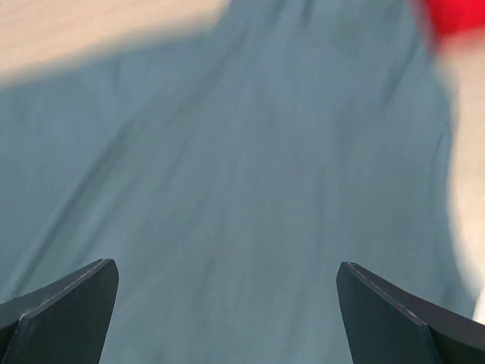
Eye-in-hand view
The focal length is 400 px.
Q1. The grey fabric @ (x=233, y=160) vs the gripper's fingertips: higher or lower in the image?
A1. In the image, the grey fabric @ (x=233, y=160) appears higher than the gripper's fingertips.

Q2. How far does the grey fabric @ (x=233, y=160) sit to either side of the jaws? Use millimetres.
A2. 4 millimeters to the right, more or less.

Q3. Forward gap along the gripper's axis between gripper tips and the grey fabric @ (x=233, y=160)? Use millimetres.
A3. Something like 218 millimeters.

